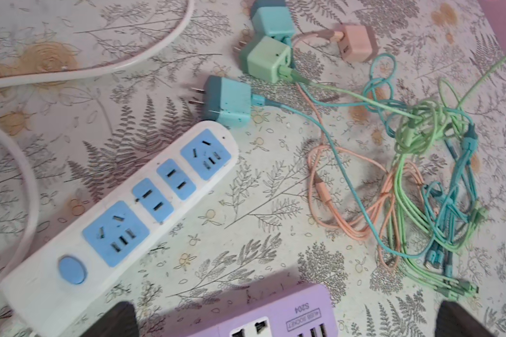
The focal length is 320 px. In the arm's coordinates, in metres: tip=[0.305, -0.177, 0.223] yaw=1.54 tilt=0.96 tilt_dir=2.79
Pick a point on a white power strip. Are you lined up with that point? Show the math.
White power strip: pixel (75, 267)
Spot straight below the gripper: (190, 295)
Error right in the image ≈ -0.083 m
Error up in the image ≈ 0.018 m
Image right, in the arm's axes = (cos(yaw), sin(yaw)) = (cos(1.54), sin(1.54)) = (0.031, 1.000)
Image up, in the arm's axes = (-sin(yaw), cos(yaw)) = (-1.000, 0.031)
Move = error right × image right + error up × image up = -0.083 × (0.031, 1.000) + 0.018 × (-1.000, 0.031) = (-0.021, -0.082) m
Goal = tip + move = (0.305, -0.177) + (-0.021, -0.082) = (0.284, -0.259) m
Length of the move = √((-0.021)² + (-0.082)²) = 0.085 m
Lined up (within 0.02 m)? 0.085 ≥ 0.02, so no
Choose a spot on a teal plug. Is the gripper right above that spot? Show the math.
Teal plug: pixel (227, 102)
Spot straight below the gripper: (190, 295)
Error right in the image ≈ 0.012 m
Error up in the image ≈ 0.157 m
Image right, in the arm's axes = (cos(yaw), sin(yaw)) = (cos(1.54), sin(1.54)) = (0.031, 1.000)
Image up, in the arm's axes = (-sin(yaw), cos(yaw)) = (-1.000, 0.031)
Move = error right × image right + error up × image up = 0.012 × (0.031, 1.000) + 0.157 × (-1.000, 0.031) = (-0.157, 0.017) m
Goal = tip + move = (0.305, -0.177) + (-0.157, 0.017) = (0.148, -0.160) m
Length of the move = √((-0.157)² + 0.017²) = 0.158 m
Lined up (within 0.02 m)? 0.158 ≥ 0.02, so no
